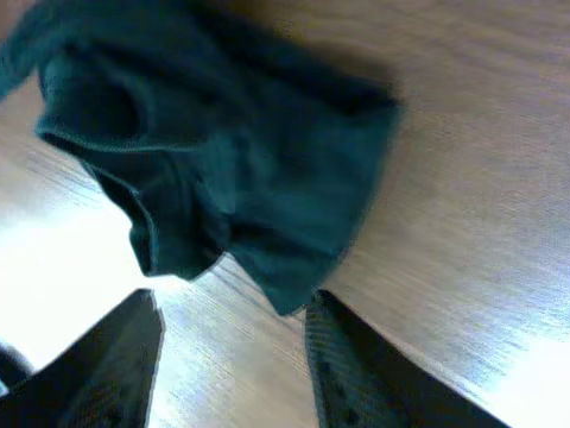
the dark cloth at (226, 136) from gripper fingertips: 11.2 centimeters
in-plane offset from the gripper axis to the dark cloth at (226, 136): left 0.3 centimeters, up 2.8 centimeters
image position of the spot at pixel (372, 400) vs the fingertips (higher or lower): lower
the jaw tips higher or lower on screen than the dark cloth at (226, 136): lower
